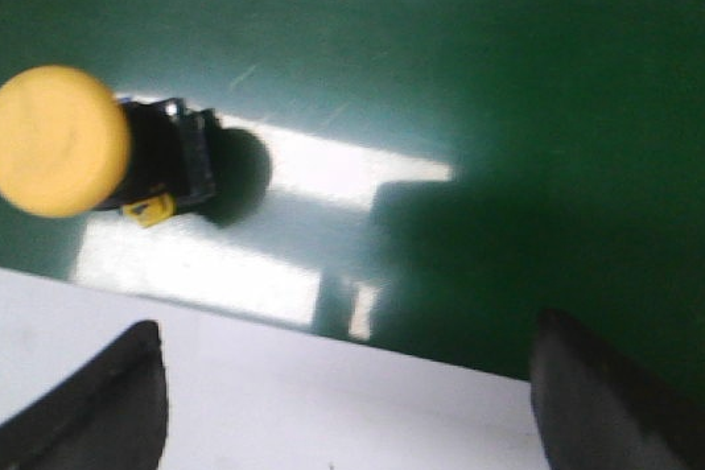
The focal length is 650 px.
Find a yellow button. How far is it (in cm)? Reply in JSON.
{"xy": [53, 130], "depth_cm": 15.1}
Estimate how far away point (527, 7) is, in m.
0.219
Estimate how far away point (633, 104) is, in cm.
21.4
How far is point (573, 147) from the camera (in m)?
0.216
